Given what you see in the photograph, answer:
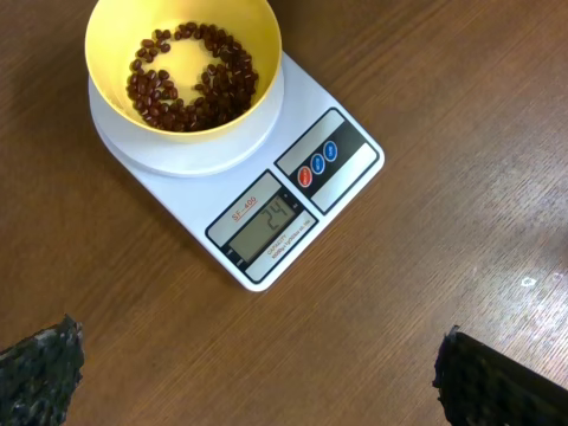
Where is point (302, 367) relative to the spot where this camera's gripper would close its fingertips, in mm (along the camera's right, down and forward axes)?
(19, 82, 194)

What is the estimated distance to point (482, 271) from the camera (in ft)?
1.048

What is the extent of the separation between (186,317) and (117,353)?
55 millimetres

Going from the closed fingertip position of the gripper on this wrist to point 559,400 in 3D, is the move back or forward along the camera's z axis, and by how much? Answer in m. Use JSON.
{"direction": "back", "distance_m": 0.030}

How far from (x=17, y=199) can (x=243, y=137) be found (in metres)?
0.182

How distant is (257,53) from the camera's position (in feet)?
0.885

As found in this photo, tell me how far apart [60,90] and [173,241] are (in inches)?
6.19

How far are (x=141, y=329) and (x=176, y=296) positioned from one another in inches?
1.38

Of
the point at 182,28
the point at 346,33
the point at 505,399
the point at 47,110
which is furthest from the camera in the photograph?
the point at 346,33

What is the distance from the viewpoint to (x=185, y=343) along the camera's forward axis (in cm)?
28.2

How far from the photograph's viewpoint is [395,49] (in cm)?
34.6

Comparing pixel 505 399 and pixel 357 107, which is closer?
pixel 505 399

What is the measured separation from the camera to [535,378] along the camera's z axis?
0.072 metres

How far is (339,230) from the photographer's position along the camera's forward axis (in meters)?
0.311

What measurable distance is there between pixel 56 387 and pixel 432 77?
1.173ft

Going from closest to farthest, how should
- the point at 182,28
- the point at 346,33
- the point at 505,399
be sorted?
the point at 505,399 → the point at 182,28 → the point at 346,33

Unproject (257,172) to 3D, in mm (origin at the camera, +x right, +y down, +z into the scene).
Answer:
(-20, -31, 288)

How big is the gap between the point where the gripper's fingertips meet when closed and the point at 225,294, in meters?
0.203

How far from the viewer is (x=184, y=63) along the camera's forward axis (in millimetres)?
276

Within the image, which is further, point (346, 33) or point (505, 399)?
point (346, 33)

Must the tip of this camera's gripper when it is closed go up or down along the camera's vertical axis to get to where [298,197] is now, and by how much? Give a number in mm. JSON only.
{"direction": "up", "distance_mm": 46}

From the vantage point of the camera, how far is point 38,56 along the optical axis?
307mm

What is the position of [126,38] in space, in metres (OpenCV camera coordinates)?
(-0.108, -0.119, 0.256)

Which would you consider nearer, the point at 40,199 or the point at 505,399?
the point at 505,399

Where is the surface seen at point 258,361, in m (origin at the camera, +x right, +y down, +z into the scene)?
(-0.019, 0.111, 0.286)

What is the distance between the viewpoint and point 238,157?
0.276m

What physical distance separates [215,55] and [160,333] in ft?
0.687
